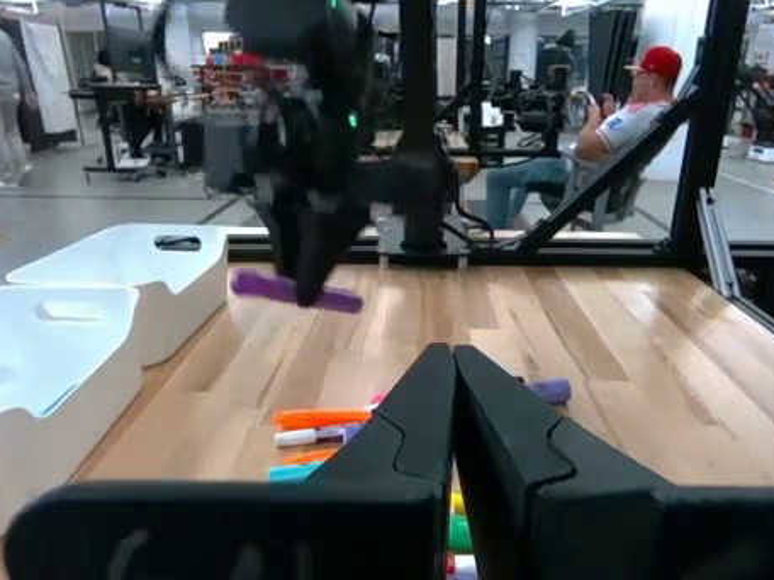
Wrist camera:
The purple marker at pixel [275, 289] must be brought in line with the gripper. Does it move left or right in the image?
right
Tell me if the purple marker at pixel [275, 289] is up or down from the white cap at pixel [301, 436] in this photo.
up
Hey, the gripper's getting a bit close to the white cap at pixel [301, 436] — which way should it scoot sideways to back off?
right
